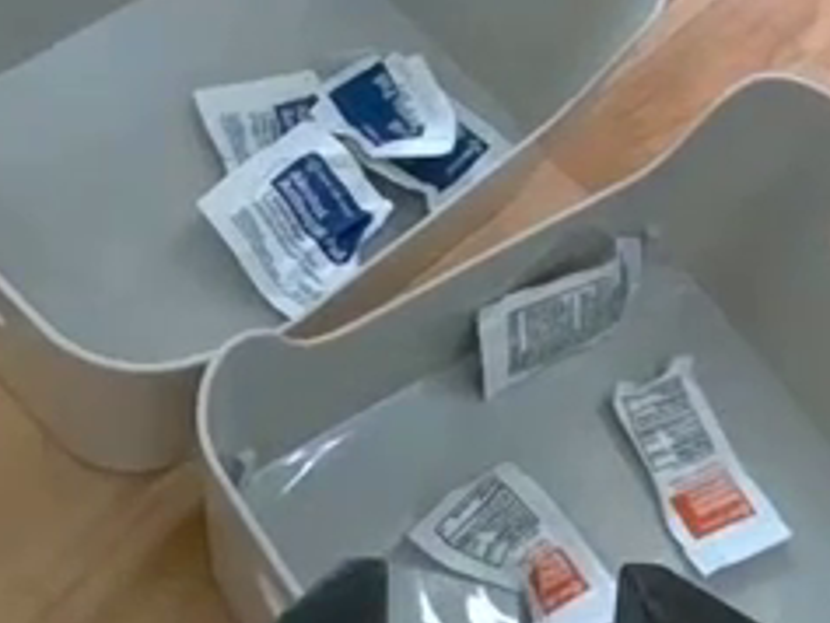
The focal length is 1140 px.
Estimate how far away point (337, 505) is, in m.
0.300
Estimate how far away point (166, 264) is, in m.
0.317
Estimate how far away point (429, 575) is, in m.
0.298
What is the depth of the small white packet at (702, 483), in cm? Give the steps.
Actual size ≈ 5.7 cm
Edge pixels: (646, 386), (746, 558)
Size in pixels = √((746 − 646)² + (558 − 386)²) = 199 px
Depth = focal length × actual size / size in pixels = 1140 × 5.7 / 199 = 32.7 cm
